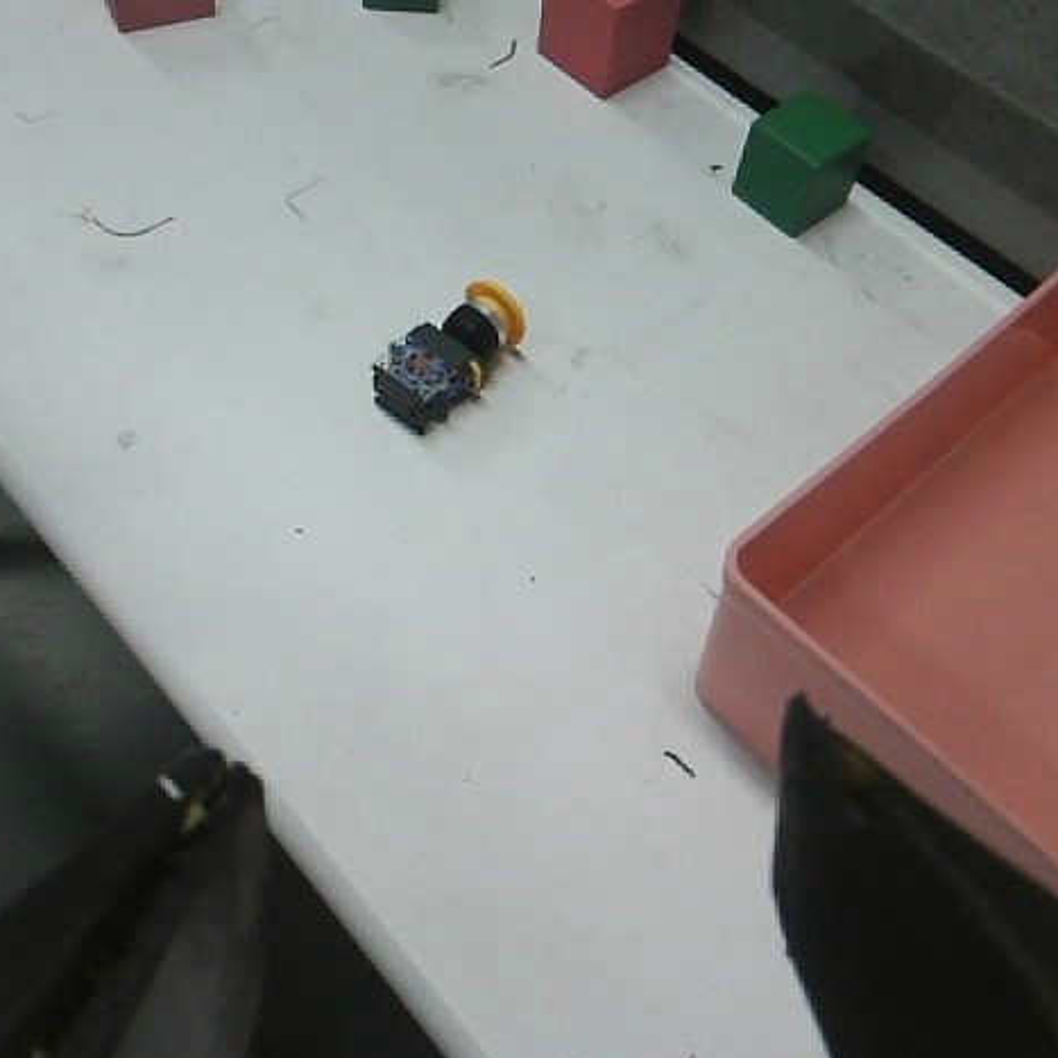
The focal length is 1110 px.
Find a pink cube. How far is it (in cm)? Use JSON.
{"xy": [612, 44], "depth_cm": 65.0}
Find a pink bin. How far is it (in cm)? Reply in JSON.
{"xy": [988, 590], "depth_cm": 49.6}
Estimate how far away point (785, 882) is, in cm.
11.3
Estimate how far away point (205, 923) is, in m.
0.10
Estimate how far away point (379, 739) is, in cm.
44.4
